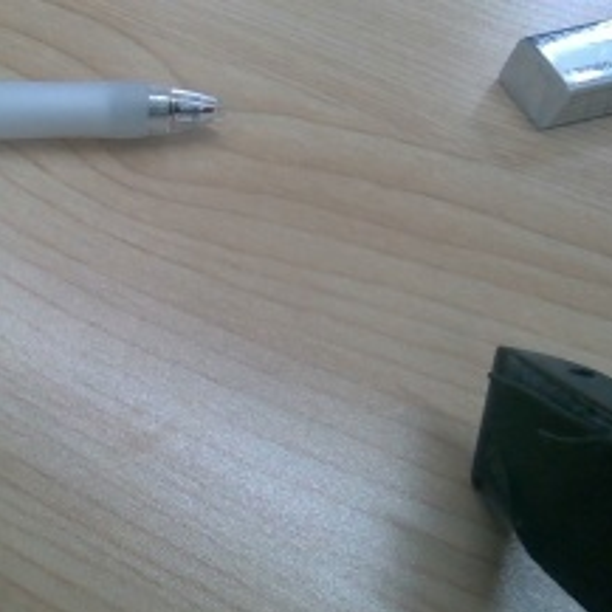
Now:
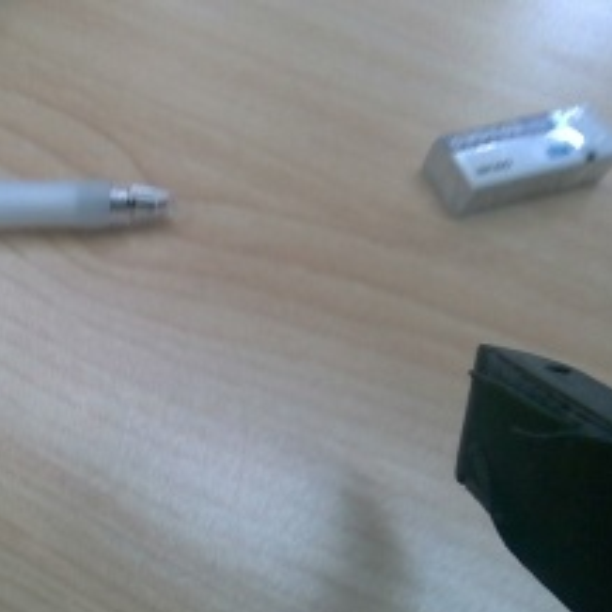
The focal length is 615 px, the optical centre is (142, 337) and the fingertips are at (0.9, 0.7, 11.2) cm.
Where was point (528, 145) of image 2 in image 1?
out of view
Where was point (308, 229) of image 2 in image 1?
[374, 142]
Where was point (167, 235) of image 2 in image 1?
[212, 147]
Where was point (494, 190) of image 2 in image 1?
[590, 96]
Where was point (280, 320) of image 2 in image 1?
[347, 240]
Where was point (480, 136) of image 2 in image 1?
[575, 34]
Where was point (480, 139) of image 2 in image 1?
[574, 37]
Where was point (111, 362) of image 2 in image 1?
[153, 286]
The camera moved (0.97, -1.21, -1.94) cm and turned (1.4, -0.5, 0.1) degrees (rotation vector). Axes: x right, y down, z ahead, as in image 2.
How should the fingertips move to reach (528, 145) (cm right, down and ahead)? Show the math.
In image 1: out of view, so can't triangulate
Depth ≈ 14.8 cm
Right of the camera = (x - centre x) · depth / focal length = (528 - 142) · 14.8 / 615 = 9.3 cm
Down from the camera = (y - centre y) · depth / focal length = (145 - 337) · 14.8 / 615 = -4.6 cm
Offset = (right, down, depth) - fingertips = (9.3, -4.6, 14.8) - (0.9, 0.7, 11.2) = (8.4, -5.3, 3.6) cm
Between the fingers? no
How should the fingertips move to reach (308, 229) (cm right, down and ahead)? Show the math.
In image 1: (374, 142)
Lens distortion: small
Without the rotation = (374, 142) rotated by (-1.4, 0.5, -0.1) degrees = (378, 157)
Shift in y = 157 - 229 = -72 px
Pixels from centre = 157 - 337 = -180 px
Depth = (focal length · move down - pixels from centre · move ahead) / shift = (615 · (-1.21) - (-180) · (-1.94)) / (-72) = (-744.15 - 349.2) / (-72) = -1093.35 / (-72) = 15.2 cm
Right of the camera = (x - centre x) · depth / focal length = (308 - 142) · 15.2 / 615 = 4.1 cm
Down from the camera = (y - centre y) · depth / focal length = (229 - 337) · 15.2 / 615 = -2.7 cm
Offset = (right, down, depth) - fingertips = (4.1, -2.7, 15.2) - (0.9, 0.7, 11.2) = (3.2, -3.4, 4.0) cm
Between the fingers? no
